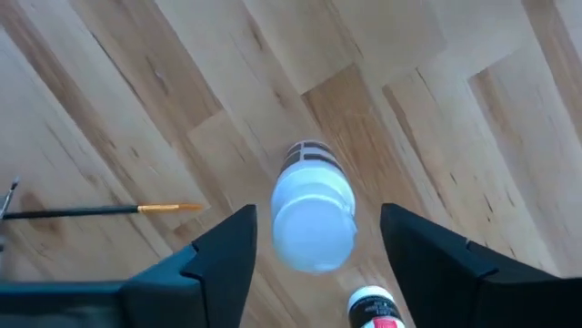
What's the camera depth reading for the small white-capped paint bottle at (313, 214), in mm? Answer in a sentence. The distance between the lens and the small white-capped paint bottle at (313, 214) is 96mm.
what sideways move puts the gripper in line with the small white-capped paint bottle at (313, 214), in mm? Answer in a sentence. The off-center distance of the small white-capped paint bottle at (313, 214) from the gripper centerline is 5mm to the left.
